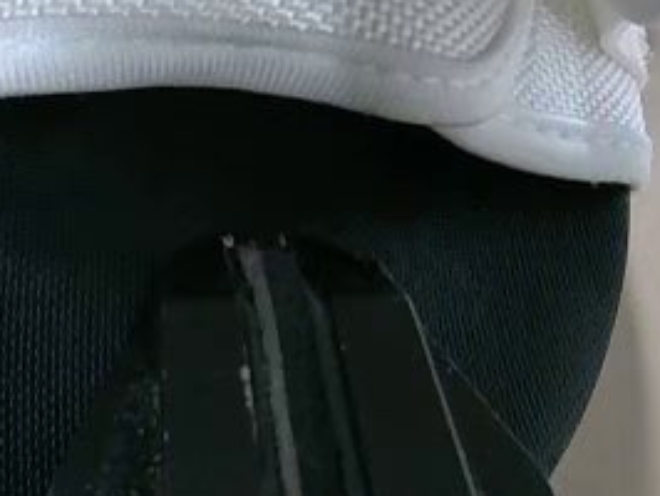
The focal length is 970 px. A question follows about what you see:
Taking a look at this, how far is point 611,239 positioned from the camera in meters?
0.123

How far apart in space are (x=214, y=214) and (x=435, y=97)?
0.080ft

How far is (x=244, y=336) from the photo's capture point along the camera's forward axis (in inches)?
2.77

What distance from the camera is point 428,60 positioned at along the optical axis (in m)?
0.090

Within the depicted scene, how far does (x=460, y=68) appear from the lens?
0.305 ft

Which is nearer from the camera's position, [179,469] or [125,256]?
[179,469]

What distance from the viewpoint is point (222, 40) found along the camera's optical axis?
0.079 m

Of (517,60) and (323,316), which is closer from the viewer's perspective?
(323,316)

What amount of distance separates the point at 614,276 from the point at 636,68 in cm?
2.7

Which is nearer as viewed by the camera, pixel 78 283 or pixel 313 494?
pixel 313 494

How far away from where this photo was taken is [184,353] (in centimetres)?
6.8

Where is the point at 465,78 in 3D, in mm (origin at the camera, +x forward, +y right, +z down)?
(94, 12, -16)

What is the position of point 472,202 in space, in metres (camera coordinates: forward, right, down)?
(0.113, 0.016, -0.005)

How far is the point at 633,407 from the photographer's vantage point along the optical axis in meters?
0.142

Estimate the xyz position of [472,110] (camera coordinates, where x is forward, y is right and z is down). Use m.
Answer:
(0.101, 0.014, -0.014)

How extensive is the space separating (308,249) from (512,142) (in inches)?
1.11

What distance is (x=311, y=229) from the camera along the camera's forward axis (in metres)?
0.102

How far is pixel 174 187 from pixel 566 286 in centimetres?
4.9

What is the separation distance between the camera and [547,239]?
11.8 cm
